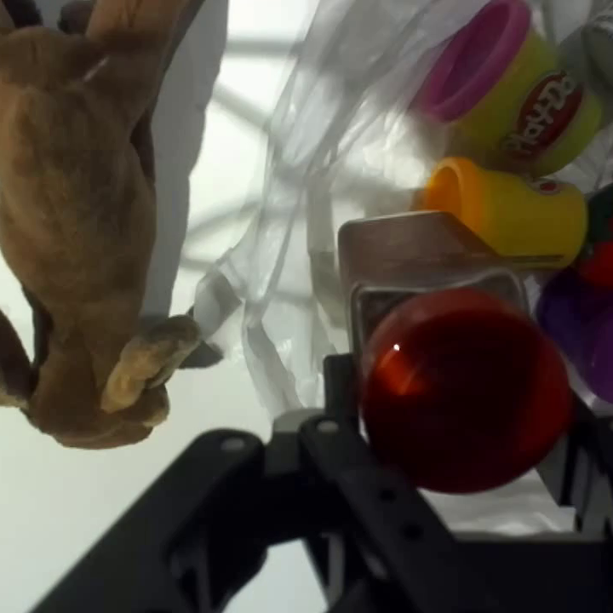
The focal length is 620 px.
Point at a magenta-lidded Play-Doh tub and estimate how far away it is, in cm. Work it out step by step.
Position in the image: (524, 111)
Edge pixels: (453, 38), (574, 158)
Size in the image = √((574 - 453)² + (158 - 38)²) = 170 px
Physical size ≈ 6.7 cm
Depth = focal length · physical size / size in the image = 620 · 6.7 / 170 = 24.4 cm
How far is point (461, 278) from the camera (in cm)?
15.6
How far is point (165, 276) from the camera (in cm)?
29.2
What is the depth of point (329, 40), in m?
0.21
